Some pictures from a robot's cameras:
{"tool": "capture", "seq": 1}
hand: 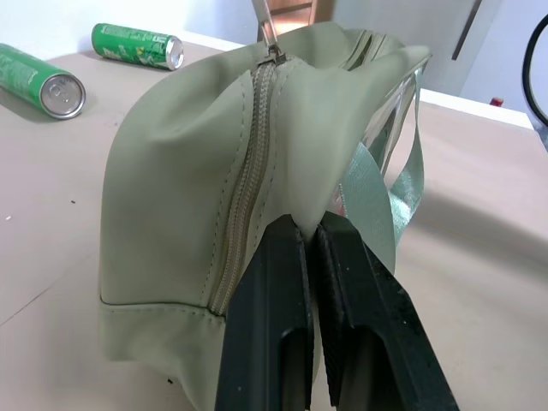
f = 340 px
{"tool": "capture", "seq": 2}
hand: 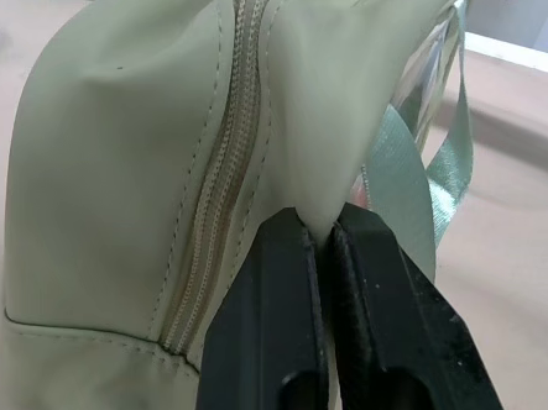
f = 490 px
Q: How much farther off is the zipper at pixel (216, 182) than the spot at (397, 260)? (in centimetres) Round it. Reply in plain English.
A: Looks like 3 cm.
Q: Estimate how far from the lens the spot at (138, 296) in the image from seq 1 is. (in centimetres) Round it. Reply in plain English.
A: Looks like 12 cm.
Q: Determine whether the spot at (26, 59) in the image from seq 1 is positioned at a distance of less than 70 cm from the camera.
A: yep
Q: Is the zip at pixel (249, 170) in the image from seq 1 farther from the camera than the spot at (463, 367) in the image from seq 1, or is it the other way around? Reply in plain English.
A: The spot at (463, 367) in the image from seq 1 is farther.
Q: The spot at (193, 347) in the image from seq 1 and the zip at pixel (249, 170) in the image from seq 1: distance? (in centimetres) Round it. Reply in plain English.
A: Looks like 7 cm.
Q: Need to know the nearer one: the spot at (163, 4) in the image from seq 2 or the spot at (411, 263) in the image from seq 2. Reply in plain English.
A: That would be the spot at (411, 263) in the image from seq 2.
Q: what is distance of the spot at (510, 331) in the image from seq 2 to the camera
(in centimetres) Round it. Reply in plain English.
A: Depth: 25 cm.
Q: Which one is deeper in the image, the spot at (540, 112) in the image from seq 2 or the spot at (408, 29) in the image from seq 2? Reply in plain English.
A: The spot at (540, 112) in the image from seq 2 is the farther one.
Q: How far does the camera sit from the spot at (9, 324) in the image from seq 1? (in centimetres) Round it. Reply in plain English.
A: About 19 cm.
